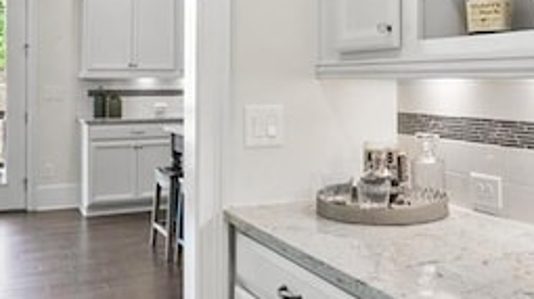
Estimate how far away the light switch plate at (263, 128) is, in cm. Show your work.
Edges: (263, 104), (263, 147)
Actual span ≈ 13.3 cm
Apparent span = 147 − 104 = 43 px
Focal length ≈ 660 px
Distance = focal length × actual span / apparent span = 660 × 13.3 / 43 = 204.1 cm
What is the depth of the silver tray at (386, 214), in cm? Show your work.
Edges: (315, 200), (449, 212)
Actual span ≈ 36.7 cm
Apparent span = √((449 − 315)² + (212 − 200)²) = 135 px
Distance = focal length × actual span / apparent span = 660 × 36.7 / 135 = 179.4 cm
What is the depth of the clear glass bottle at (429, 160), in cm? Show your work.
Edges: (430, 133), (434, 194)
Actual span ≈ 18.9 cm
Apparent span = √((434 − 430)² + (194 − 133)²) = 61 px
Distance = focal length × actual span / apparent span = 660 × 18.9 / 61 = 204.5 cm
